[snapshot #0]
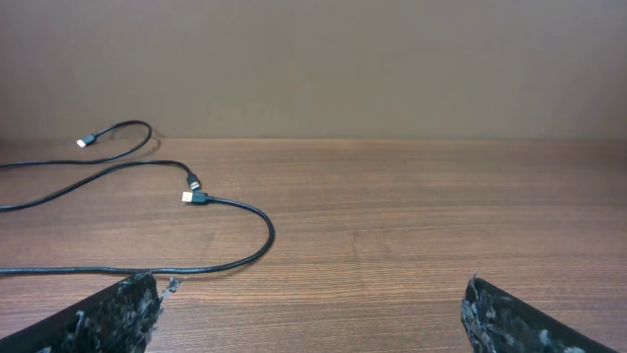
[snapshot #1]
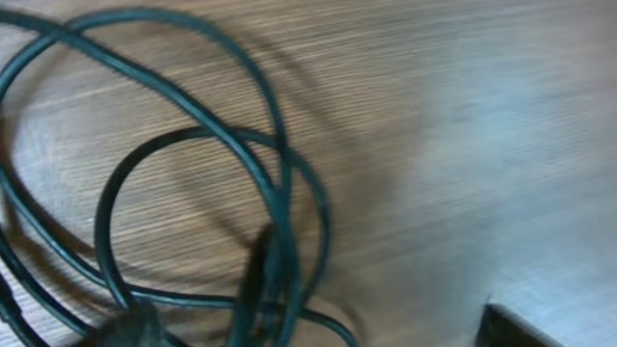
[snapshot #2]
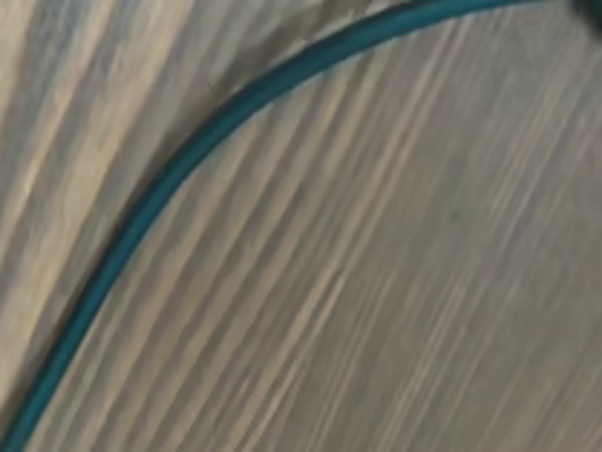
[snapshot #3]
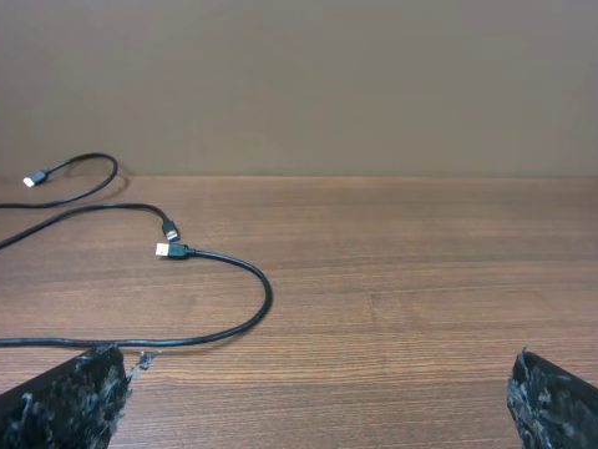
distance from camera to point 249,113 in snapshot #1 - 23.2 cm
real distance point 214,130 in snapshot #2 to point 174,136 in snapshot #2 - 0.9 cm
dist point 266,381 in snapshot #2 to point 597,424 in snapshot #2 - 11.9 cm
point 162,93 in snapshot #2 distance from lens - 19.3 cm
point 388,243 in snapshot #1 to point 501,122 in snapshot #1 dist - 10.0 cm
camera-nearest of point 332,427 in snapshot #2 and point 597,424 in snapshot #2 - point 332,427 in snapshot #2
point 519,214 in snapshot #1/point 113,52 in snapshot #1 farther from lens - point 519,214 in snapshot #1
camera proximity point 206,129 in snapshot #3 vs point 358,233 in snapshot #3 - point 358,233 in snapshot #3
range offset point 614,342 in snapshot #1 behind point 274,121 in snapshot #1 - 8.3 cm
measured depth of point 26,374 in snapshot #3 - 30.5 cm
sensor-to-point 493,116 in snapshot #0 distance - 62.5 cm
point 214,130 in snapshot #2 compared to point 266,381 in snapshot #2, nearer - point 214,130 in snapshot #2
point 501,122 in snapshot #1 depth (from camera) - 27.0 cm
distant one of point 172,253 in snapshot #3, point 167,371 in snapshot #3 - point 172,253 in snapshot #3
